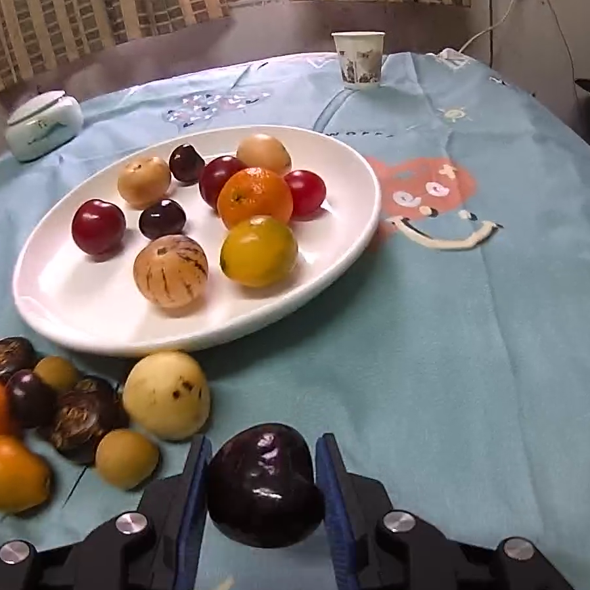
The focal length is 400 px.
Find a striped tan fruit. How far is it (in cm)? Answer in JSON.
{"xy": [171, 272], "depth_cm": 20.2}
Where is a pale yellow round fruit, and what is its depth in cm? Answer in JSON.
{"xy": [167, 395], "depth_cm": 16.0}
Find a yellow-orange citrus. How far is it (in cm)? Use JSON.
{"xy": [259, 251], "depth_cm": 19.9}
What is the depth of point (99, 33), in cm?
82.6
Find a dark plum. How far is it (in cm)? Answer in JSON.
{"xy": [31, 399], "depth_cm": 16.7}
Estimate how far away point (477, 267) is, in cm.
21.5
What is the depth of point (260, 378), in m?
0.195
